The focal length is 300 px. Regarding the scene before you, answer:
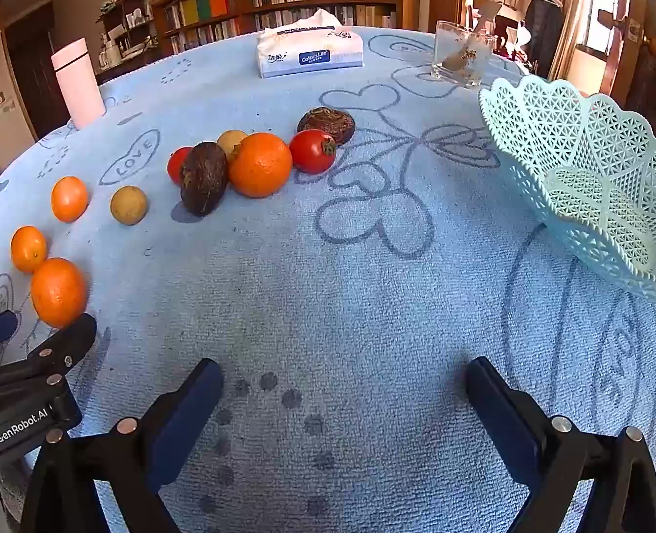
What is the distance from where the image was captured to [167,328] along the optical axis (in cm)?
12.2

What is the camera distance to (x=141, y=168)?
21.0 centimetres

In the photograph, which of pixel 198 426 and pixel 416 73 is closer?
pixel 198 426

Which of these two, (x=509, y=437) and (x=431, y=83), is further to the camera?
(x=431, y=83)

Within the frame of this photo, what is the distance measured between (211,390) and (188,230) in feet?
0.32

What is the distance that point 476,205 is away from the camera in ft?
0.51

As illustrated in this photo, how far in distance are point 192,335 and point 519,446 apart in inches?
5.02

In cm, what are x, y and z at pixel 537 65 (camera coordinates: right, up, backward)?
(280.1, 279.1, -264.8)

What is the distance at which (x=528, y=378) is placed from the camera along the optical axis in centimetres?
9.6

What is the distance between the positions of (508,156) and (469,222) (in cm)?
4.6

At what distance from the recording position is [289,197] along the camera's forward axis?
0.549 ft

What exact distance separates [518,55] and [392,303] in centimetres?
349.4

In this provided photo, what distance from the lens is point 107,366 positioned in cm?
11.0

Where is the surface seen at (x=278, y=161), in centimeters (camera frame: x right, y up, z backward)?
(-2.7, 5.6, -15.4)

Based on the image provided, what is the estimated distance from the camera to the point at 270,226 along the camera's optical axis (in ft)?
0.51

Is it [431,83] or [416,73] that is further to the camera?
[416,73]

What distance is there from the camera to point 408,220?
15.0 centimetres
